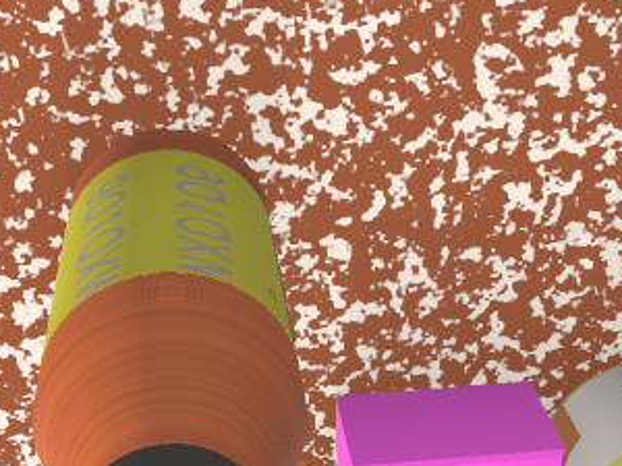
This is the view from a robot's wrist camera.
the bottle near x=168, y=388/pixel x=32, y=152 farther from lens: Pixel x=32, y=152.
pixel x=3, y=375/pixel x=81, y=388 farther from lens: Pixel x=3, y=375.
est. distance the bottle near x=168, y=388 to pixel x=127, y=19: 11.2 cm.
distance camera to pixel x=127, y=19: 26.9 cm.
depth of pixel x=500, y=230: 30.4 cm.
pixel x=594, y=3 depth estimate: 28.0 cm.
